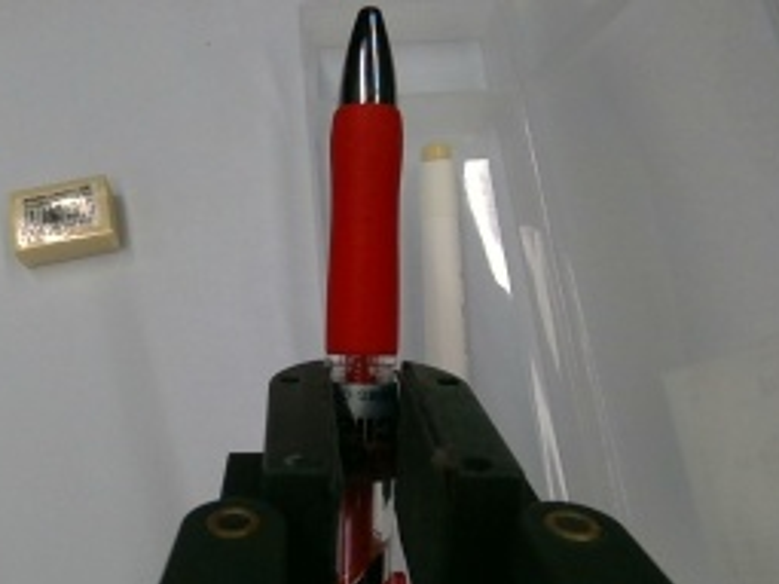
- How wide is the small beige eraser, for grasping purposes? (in cm) Use a full sentence.
- The breadth of the small beige eraser is about 3.5 cm.
- Now determine: the red pen located at (362, 230) or the white pen located at (438, 261), which is farther from the camera? Use a full sentence.
- Ranking the red pen located at (362, 230) and the white pen located at (438, 261) by depth, the farther comes out as the white pen.
